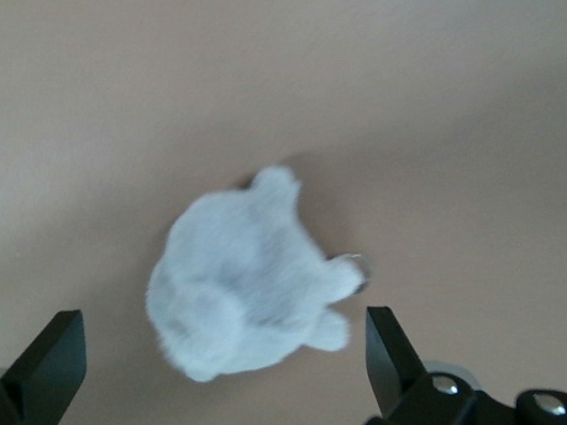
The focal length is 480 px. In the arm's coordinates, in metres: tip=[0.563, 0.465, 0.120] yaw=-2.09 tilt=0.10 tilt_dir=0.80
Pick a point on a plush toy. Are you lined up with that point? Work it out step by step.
Plush toy: pixel (242, 289)
Spot straight below the gripper: (252, 238)
Gap right in the picture ≈ -0.005 m
Gap up in the picture ≈ -0.026 m
Picture right, in the arm's axes = (cos(yaw), sin(yaw)) = (cos(-2.09), sin(-2.09)) = (-0.496, -0.868)
Picture up, in the arm's axes = (-sin(yaw), cos(yaw)) = (0.868, -0.496)
Move = gap right * picture right + gap up * picture up = -0.005 * (-0.496, -0.868) + (-0.026) * (0.868, -0.496) = (-0.020, 0.017) m
New position = tip + move = (0.563, 0.465) + (-0.020, 0.017) = (0.543, 0.482) m
Distance to move = sqrt((-0.020)^2 + 0.017^2) = 0.026 m
Lined up (within 0.02 m)? 0.026 >= 0.02, so no
